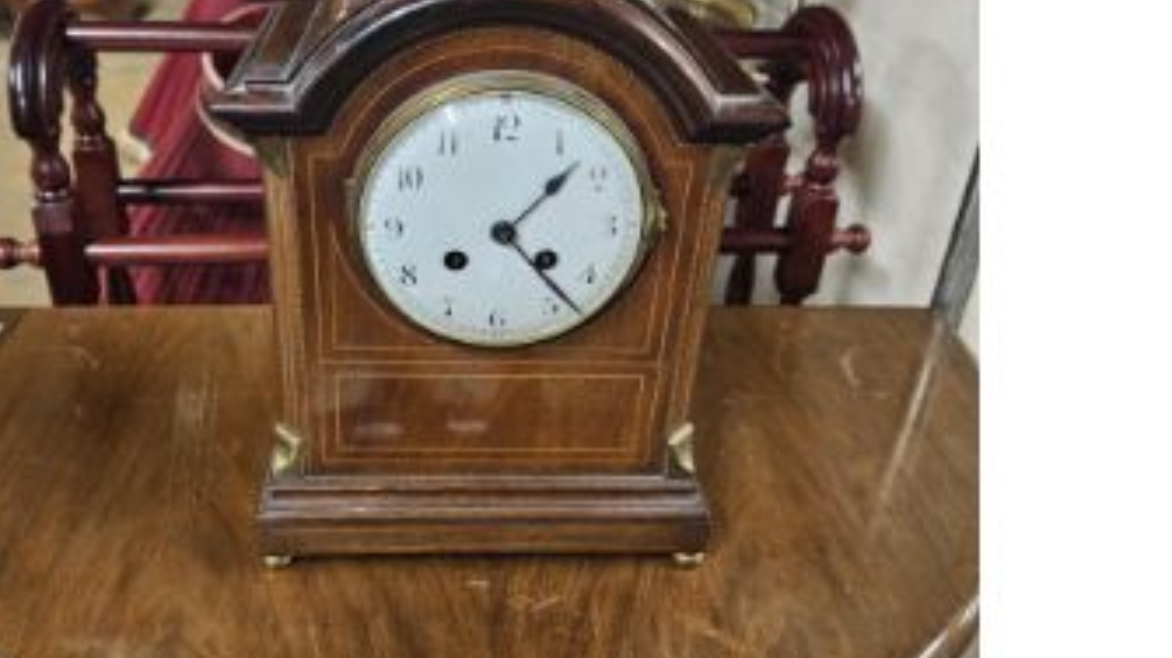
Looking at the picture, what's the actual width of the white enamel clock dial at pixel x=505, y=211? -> 5.4 in
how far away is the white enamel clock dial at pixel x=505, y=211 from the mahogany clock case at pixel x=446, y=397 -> 4.2 in
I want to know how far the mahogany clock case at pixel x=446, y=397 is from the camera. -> 22.8 in
